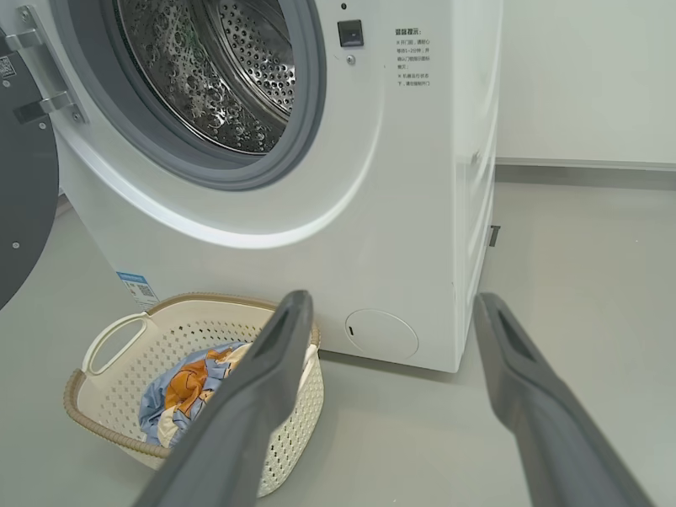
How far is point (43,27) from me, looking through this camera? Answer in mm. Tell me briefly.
It's roughly 453 millimetres from the lens.

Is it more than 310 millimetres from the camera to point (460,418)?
Yes.

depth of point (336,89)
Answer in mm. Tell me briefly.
370 millimetres.

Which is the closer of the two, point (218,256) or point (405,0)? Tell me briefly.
It's point (405,0).

